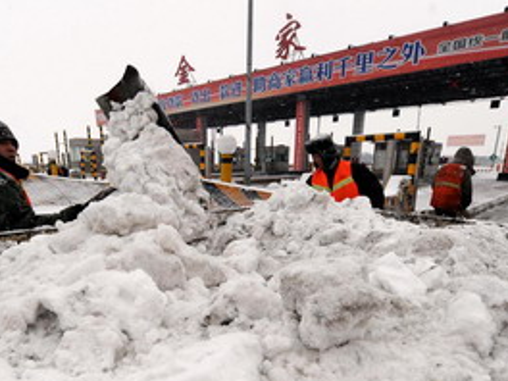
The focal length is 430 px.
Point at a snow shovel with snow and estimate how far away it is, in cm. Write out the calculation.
Pixel: (131, 91)
Edge pixels: (114, 85), (181, 141)
Size in the image = √((181 - 114)² + (141 - 85)²) = 87 px
Actual size ≈ 53.6 cm
Depth = focal length × actual size / size in the image = 430 × 53.6 / 87 = 264.9 cm
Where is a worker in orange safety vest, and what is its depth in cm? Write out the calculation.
Pixel: (341, 174)
Edge pixels: (306, 149), (383, 204)
Size in the image = √((383 - 306)² + (204 - 149)²) = 95 px
Actual size ≈ 74.2 cm
Depth = focal length × actual size / size in the image = 430 × 74.2 / 95 = 335.9 cm
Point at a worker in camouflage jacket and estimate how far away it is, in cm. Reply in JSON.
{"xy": [0, 185], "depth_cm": 253.8}
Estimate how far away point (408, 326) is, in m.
1.376
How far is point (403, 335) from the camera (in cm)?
135.1
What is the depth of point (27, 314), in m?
1.425
